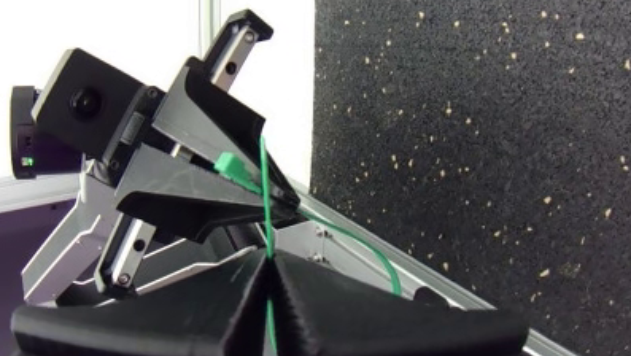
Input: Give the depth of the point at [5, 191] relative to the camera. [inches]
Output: 21 in
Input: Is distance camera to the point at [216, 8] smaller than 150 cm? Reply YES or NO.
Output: YES
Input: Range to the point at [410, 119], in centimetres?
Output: 34 cm
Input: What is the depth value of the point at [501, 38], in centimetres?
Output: 24 cm
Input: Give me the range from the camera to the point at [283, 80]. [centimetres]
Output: 53 cm
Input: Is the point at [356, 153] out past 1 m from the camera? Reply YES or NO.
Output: NO
